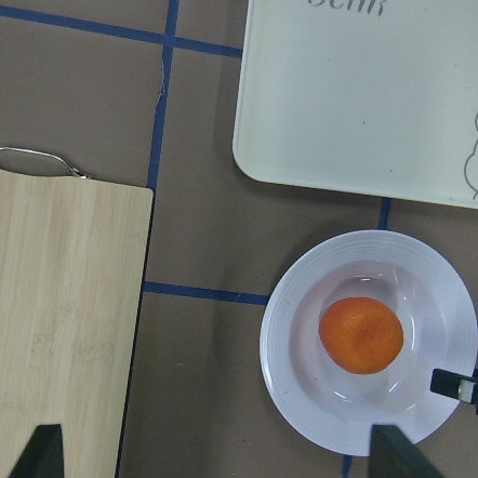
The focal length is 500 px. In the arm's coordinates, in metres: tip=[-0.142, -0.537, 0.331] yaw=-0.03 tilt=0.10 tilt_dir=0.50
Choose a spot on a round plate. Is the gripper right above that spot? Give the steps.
Round plate: pixel (331, 405)
Spot straight below the gripper: (155, 300)
Offset right in the picture ~ 0.174 m
Offset up in the picture ~ -0.106 m
Picture right, in the arm's axes = (cos(yaw), sin(yaw)) = (cos(-0.03), sin(-0.03)) = (1.000, -0.030)
Picture up, in the arm's axes = (-sin(yaw), cos(yaw)) = (0.030, 1.000)
Move = offset right * picture right + offset up * picture up = 0.174 * (1.000, -0.030) + (-0.106) * (0.030, 1.000) = (0.171, -0.111) m
New position = tip + move = (-0.142, -0.537) + (0.171, -0.111) = (0.029, -0.648) m
Length of the move = sqrt(0.171**2 + (-0.111)**2) = 0.204 m
Lined up (within 0.02 m)? 0.204 >= 0.02, so no
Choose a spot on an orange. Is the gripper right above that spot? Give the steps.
Orange: pixel (359, 330)
Spot straight below the gripper: (155, 300)
Offset right in the picture ~ 0.183 m
Offset up in the picture ~ -0.023 m
Picture right, in the arm's axes = (cos(yaw), sin(yaw)) = (cos(-0.03), sin(-0.03)) = (1.000, -0.030)
Picture up, in the arm's axes = (-sin(yaw), cos(yaw)) = (0.030, 1.000)
Move = offset right * picture right + offset up * picture up = 0.183 * (1.000, -0.030) + (-0.023) * (0.030, 1.000) = (0.182, -0.028) m
New position = tip + move = (-0.142, -0.537) + (0.182, -0.028) = (0.040, -0.565) m
Length of the move = sqrt(0.182**2 + (-0.028)**2) = 0.184 m
Lined up (within 0.02 m)? 0.184 >= 0.02, so no
